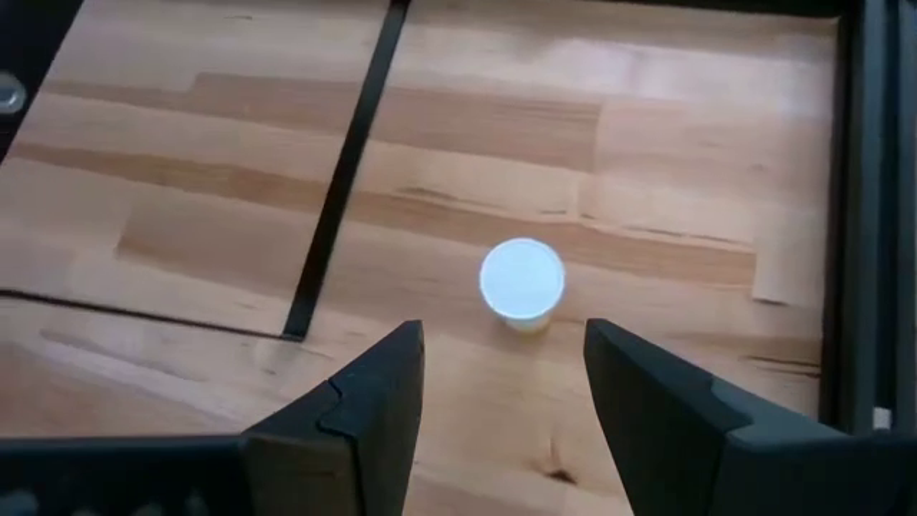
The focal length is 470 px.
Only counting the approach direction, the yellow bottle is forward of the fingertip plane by 1.4 inches.
